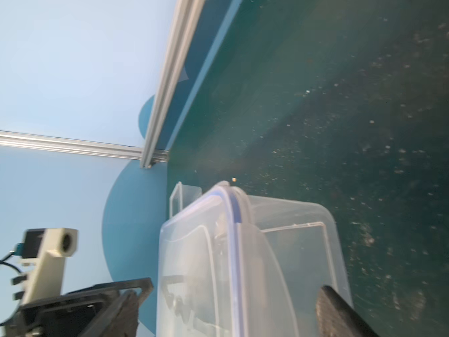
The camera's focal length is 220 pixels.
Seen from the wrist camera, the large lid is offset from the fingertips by 0.5 cm to the right.
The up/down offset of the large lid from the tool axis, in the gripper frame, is 1.3 cm down.
